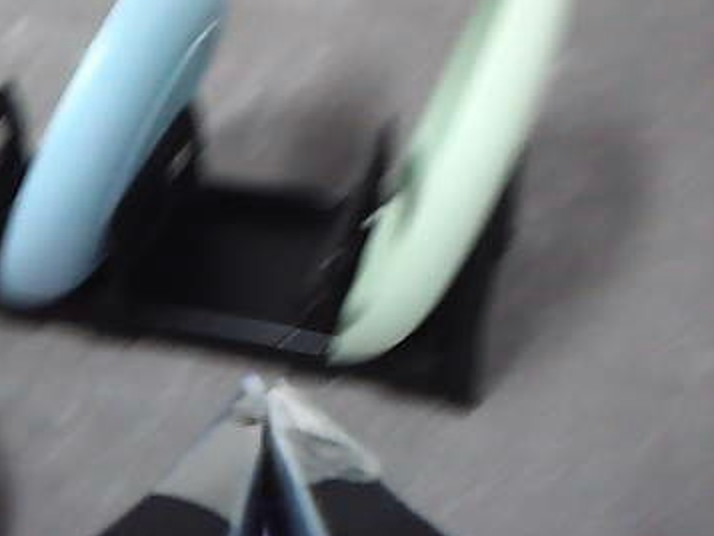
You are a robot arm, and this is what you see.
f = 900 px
- Pixel (75, 35) — depth? Use millimeters. Leave out the unit.
= 688
- Is the rack near (211, 269) in excess of 1000 mm from the lens? True or false?
= False
- Depth reading at pixel (109, 303)? Use millimeters. Leave out the unit.
= 444
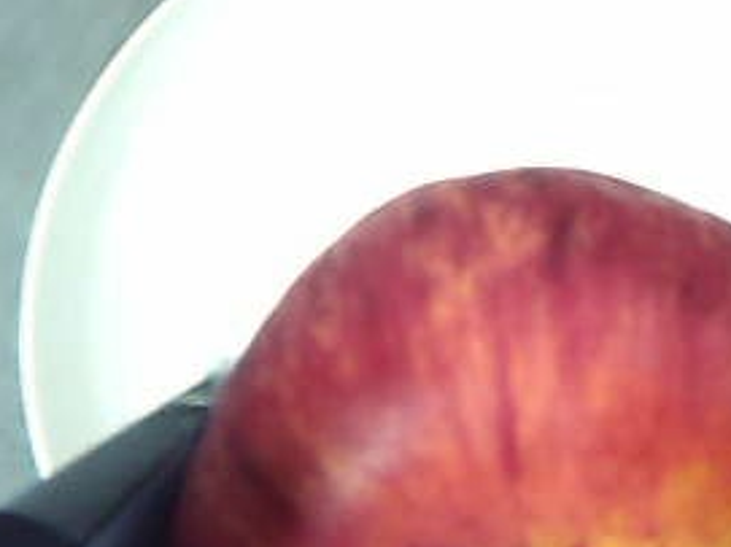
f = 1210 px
- The apple near (546, 507) — depth? Use millimeters. Leave out the unit.
= 88
- Is the plate near (454, 144) in excess of 490 mm from the lens? True or false?
= False
- Depth reading at pixel (362, 144)? Use millimeters. Leave out the unit.
= 294
